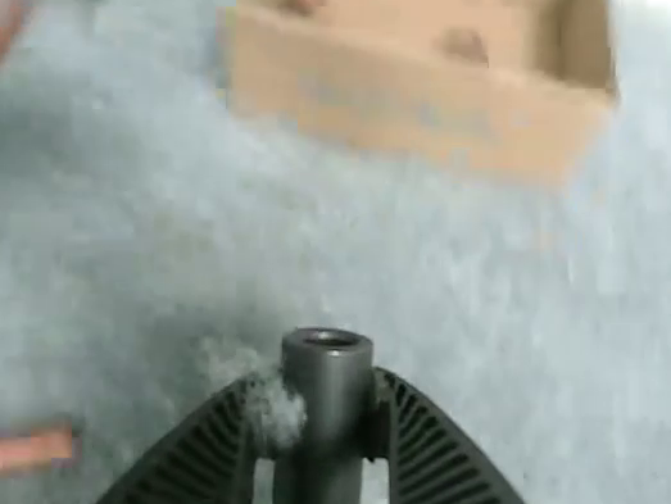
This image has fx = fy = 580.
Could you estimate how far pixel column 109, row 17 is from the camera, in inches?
Roughly 11.2 inches.
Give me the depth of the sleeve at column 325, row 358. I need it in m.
Roughly 0.108 meters from the viewpoint.
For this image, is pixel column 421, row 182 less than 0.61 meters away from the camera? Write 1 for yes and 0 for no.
1
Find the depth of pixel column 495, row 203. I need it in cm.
It's about 24.4 centimeters away.
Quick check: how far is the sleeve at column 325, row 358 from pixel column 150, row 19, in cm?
That's roughly 23.9 centimeters.
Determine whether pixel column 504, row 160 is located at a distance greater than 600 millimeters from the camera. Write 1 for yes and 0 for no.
0
